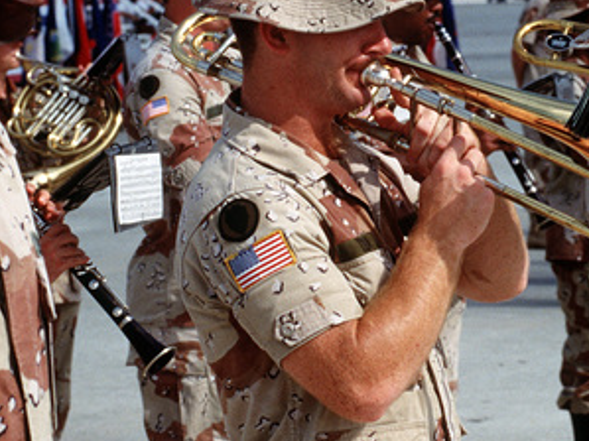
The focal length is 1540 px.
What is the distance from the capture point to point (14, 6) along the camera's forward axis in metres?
2.52

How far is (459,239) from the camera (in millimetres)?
2913

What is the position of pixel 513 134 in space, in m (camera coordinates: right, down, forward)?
(0.45, -0.18, 3.16)

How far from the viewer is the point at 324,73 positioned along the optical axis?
306 centimetres

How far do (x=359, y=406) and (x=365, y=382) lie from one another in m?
0.04

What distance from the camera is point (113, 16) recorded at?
20021 mm

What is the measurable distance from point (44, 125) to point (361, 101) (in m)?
2.56

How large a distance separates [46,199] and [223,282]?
68 cm

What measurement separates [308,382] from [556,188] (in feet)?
14.5

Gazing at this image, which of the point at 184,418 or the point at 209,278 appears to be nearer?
the point at 209,278

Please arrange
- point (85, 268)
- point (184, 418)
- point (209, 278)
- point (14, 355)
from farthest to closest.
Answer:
1. point (184, 418)
2. point (85, 268)
3. point (209, 278)
4. point (14, 355)

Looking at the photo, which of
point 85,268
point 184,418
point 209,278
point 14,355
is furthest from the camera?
point 184,418

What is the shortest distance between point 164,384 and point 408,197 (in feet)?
7.99

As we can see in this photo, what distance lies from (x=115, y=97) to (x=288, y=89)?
8.20ft

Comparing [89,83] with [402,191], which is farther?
[89,83]

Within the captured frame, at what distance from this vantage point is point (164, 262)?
555 cm

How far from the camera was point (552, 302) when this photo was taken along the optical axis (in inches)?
410

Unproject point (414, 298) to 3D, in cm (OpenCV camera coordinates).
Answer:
(22, 14, 284)

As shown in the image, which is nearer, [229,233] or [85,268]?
[229,233]

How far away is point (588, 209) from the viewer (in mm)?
4146

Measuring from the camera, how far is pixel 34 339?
259 centimetres

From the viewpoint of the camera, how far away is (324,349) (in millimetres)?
2800

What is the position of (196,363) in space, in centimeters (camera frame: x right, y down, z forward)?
(-35, 50, 547)
